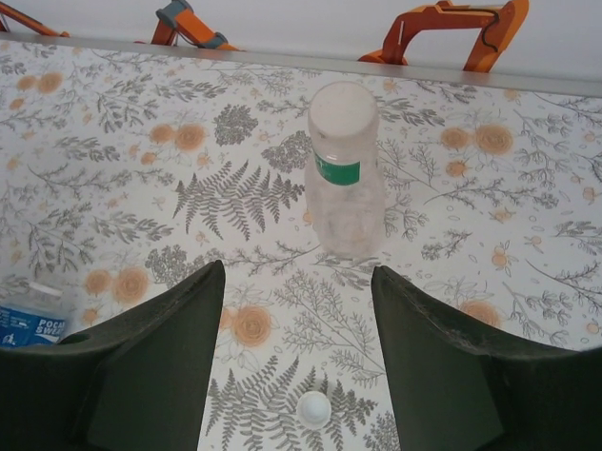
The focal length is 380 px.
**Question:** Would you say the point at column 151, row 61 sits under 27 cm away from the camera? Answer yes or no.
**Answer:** No

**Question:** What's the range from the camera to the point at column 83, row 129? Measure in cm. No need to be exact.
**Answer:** 51 cm

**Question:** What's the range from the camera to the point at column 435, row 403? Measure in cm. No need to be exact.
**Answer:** 8 cm

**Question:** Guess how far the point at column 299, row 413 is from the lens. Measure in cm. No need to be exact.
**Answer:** 34 cm

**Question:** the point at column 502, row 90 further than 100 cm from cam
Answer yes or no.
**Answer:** No

